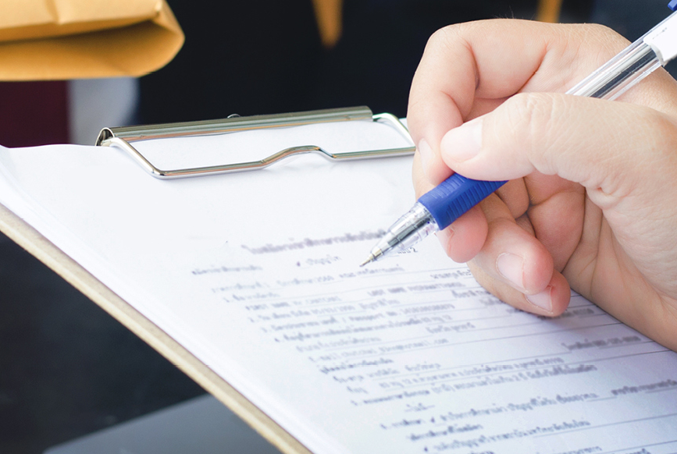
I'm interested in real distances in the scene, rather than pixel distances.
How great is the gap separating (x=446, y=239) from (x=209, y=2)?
72cm

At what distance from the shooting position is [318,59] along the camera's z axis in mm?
1303

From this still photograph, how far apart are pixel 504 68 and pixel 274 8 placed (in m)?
0.72

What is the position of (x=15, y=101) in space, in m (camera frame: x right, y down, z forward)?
(-0.27, -0.11, 1.05)

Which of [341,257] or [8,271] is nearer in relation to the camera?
[341,257]

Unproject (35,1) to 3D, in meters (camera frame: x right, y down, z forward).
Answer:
(-0.14, -0.10, 0.55)

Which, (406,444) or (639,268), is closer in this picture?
(406,444)

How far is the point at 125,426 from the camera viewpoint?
56 centimetres

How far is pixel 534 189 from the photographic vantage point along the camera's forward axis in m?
0.54

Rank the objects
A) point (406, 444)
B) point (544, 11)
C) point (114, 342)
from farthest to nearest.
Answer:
point (544, 11) > point (114, 342) > point (406, 444)

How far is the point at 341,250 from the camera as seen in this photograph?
0.47 metres

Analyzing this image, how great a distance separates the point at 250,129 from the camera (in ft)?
1.73

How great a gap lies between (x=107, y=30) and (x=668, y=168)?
277mm

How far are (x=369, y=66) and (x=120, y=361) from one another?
63 centimetres

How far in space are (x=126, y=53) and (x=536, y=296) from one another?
23 centimetres

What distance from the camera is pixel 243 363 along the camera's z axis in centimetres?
39

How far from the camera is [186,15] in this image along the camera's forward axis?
1057mm

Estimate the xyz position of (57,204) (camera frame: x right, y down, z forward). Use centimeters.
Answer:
(-10, -1, 42)

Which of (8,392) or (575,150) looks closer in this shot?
(575,150)

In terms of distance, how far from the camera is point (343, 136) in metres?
0.55

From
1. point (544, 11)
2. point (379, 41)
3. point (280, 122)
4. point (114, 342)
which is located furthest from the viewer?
point (544, 11)

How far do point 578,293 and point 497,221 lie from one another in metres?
0.06

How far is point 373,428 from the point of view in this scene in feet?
1.25
